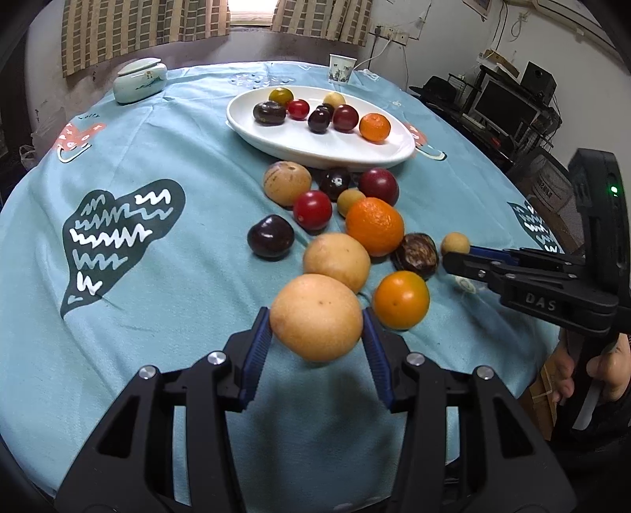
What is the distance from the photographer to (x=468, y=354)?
0.146 m

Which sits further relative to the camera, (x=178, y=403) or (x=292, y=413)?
(x=292, y=413)

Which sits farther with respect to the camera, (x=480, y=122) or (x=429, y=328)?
(x=480, y=122)

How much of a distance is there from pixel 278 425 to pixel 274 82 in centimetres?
61.1

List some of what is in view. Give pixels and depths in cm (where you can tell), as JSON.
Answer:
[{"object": "white oval plate", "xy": [300, 144]}, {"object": "light blue patterned cloth", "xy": [158, 257], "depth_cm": 15.5}, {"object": "large tan round fruit", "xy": [316, 317], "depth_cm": 10.1}, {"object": "paper cup", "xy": [341, 69], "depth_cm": 49.9}, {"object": "lidded ceramic jar", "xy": [140, 80], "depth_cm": 31.0}]

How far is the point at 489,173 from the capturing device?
0.367 metres

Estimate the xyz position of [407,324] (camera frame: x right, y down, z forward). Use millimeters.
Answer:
(58, 47, 141)

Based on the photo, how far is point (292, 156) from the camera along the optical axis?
222 millimetres

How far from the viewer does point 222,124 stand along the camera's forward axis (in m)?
0.287

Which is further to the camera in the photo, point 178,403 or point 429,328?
point 429,328

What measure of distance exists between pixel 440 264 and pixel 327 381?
0.146 m

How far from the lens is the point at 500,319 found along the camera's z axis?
0.557 ft

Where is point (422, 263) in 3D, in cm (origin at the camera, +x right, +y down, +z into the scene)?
(8.3, 1.0, 17.5)

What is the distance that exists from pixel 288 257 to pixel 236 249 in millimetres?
40

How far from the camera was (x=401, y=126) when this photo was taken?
322mm

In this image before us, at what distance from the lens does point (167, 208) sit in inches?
7.27

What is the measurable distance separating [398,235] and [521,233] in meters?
0.271

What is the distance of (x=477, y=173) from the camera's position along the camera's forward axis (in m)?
0.351
